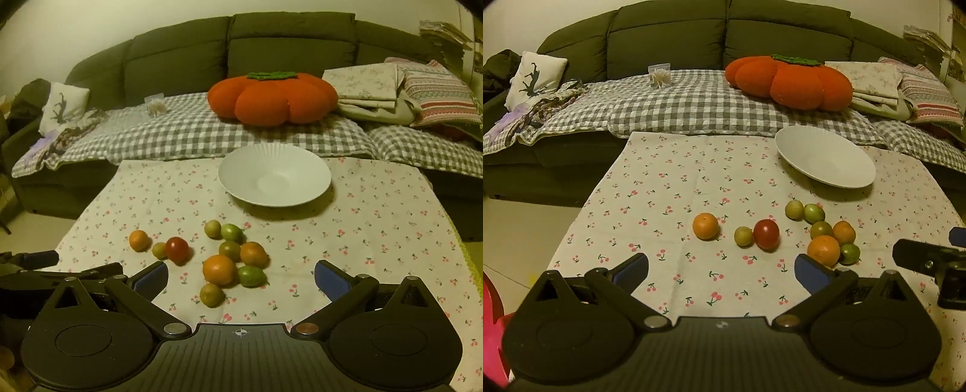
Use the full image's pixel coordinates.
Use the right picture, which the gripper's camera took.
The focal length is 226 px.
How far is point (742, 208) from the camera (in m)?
0.34
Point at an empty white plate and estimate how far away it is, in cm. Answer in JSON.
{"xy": [826, 157], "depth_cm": 43.4}
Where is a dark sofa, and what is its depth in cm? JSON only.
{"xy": [670, 33], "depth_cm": 77.6}
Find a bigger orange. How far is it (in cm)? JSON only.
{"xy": [823, 250], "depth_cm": 24.2}
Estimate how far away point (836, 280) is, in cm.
8.3
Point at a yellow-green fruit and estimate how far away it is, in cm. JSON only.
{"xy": [743, 236], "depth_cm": 27.5}
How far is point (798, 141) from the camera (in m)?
0.44
